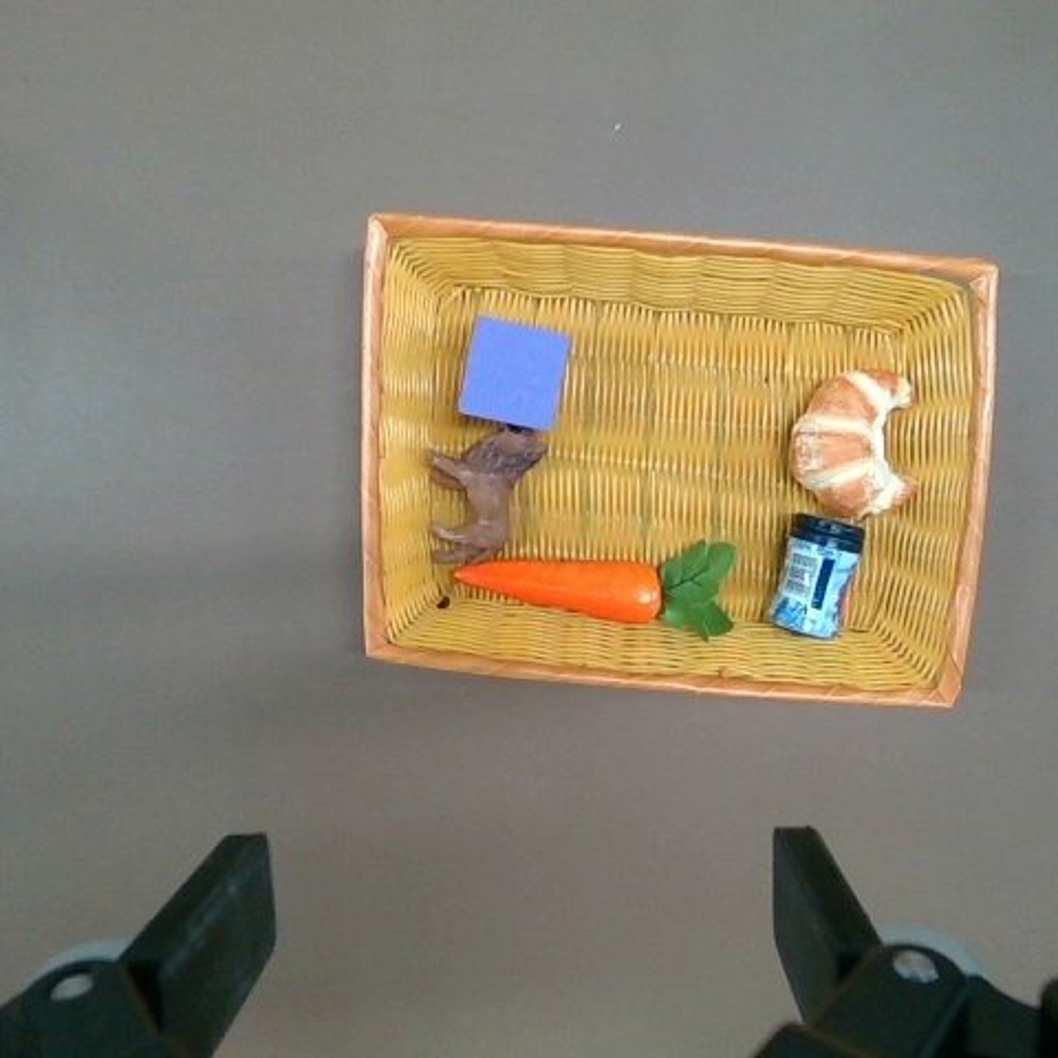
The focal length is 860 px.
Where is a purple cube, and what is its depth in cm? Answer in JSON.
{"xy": [516, 362], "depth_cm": 53.0}
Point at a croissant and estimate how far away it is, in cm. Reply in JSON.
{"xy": [838, 435], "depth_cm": 55.2}
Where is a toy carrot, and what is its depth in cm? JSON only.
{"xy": [605, 589], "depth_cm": 58.4}
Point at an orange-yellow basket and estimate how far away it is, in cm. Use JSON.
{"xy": [706, 340], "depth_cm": 58.8}
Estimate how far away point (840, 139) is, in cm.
57.6
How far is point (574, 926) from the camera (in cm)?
63.9
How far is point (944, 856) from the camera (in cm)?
63.2
